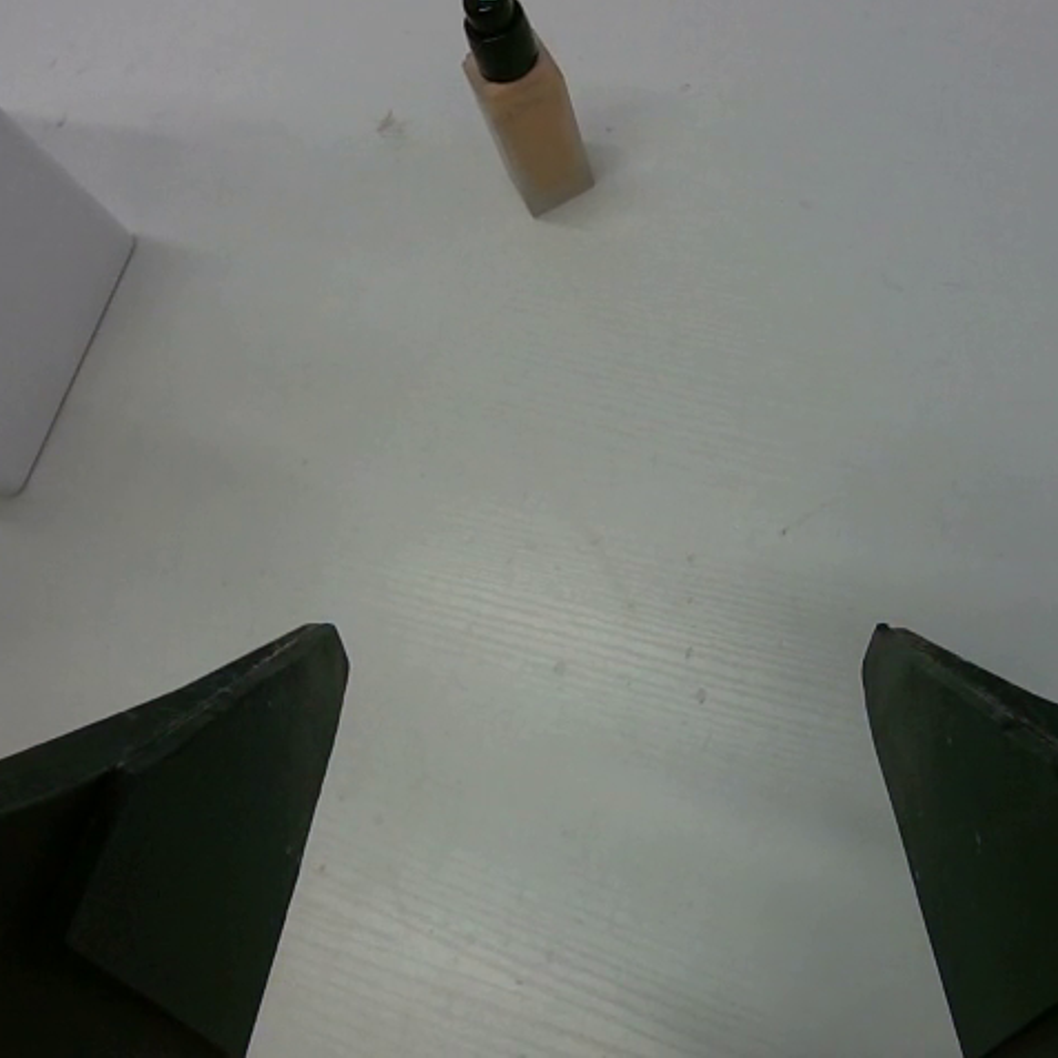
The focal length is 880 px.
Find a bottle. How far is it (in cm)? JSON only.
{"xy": [513, 76], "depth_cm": 31.7}
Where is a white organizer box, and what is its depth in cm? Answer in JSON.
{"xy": [12, 258], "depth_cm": 35.8}
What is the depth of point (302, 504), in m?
0.363
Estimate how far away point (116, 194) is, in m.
0.435
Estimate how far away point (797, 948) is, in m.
0.281
